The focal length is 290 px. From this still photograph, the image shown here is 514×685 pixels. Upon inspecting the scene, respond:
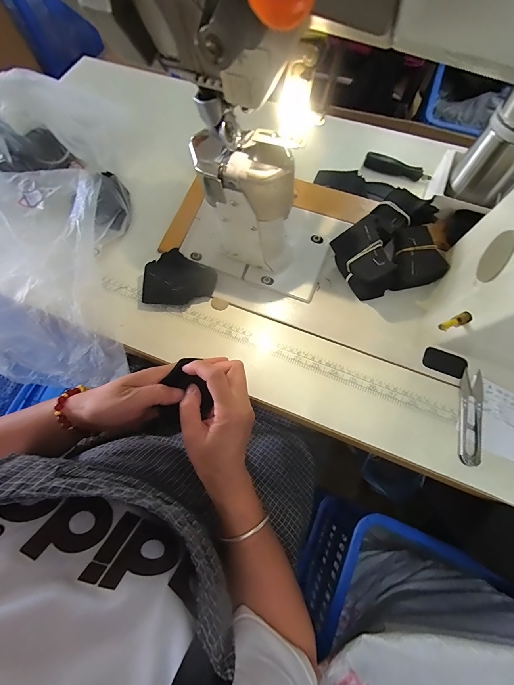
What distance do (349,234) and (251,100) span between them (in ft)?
0.711

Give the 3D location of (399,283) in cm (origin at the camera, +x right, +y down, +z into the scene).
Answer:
(18.4, -7.7, 37.9)

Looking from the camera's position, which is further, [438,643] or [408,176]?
[408,176]

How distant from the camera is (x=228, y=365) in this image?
0.321 m

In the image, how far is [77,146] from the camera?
0.422 meters

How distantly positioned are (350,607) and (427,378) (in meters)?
0.532

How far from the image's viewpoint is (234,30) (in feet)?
0.402

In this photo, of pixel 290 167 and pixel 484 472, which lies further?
pixel 484 472

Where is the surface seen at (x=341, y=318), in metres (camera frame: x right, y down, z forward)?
(0.118, -0.033, 0.409)

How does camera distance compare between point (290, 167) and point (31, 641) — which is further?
point (290, 167)

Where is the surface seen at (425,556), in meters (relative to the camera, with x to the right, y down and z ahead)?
(0.341, 0.433, 0.594)

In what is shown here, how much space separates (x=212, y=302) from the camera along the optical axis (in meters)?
0.421

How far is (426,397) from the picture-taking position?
0.368 m

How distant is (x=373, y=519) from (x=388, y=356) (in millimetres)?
285

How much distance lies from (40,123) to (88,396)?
0.432 metres

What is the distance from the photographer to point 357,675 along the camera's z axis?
31.4 centimetres

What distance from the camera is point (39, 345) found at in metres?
0.438

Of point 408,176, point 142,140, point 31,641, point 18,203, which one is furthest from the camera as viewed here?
point 142,140

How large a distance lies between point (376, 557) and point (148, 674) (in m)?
0.602

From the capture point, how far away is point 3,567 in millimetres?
193

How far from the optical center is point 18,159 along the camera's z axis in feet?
1.477

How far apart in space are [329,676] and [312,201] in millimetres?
598

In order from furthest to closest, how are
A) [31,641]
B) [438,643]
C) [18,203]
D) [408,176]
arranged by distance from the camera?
1. [408,176]
2. [18,203]
3. [438,643]
4. [31,641]
